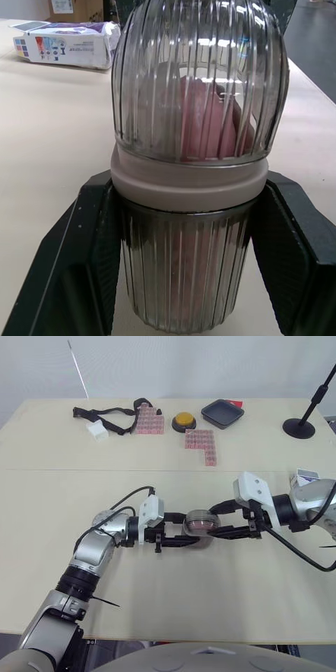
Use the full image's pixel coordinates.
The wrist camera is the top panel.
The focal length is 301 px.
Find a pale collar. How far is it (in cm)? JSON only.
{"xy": [187, 184], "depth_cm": 6.7}
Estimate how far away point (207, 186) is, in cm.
6.7
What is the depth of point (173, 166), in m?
0.07
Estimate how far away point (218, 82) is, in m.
0.06
